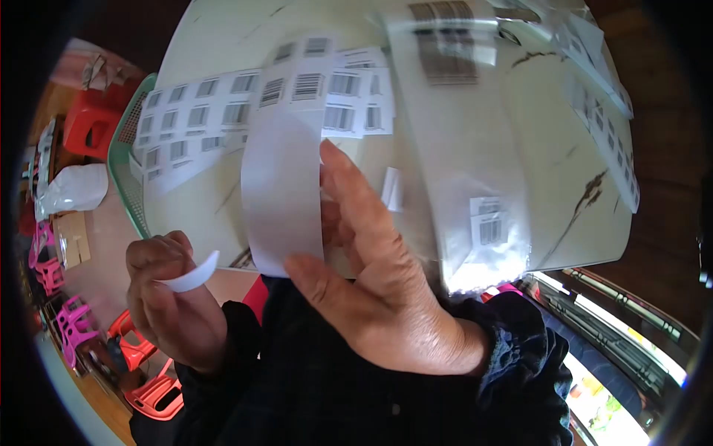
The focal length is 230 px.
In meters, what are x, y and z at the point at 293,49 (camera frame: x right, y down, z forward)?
(-0.063, -0.150, 0.142)

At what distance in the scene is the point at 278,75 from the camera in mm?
144

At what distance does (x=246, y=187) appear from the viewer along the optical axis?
0.488ft

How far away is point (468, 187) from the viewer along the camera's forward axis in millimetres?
174

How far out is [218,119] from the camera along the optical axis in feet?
0.505

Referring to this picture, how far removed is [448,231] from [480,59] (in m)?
0.164

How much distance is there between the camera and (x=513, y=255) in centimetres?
19.1

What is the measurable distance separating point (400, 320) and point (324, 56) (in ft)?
0.632

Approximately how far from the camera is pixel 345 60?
0.514ft

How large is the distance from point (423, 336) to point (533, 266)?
17.8 centimetres

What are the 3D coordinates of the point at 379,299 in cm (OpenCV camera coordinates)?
(0.6, 3.6, 11.2)

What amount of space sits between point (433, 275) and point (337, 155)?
0.136 metres

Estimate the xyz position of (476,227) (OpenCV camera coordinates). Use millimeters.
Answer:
(91, 0, 176)

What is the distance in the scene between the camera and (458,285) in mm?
180

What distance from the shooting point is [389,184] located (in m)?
0.181

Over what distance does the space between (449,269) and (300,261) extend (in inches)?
4.65

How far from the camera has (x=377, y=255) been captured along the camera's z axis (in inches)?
4.43
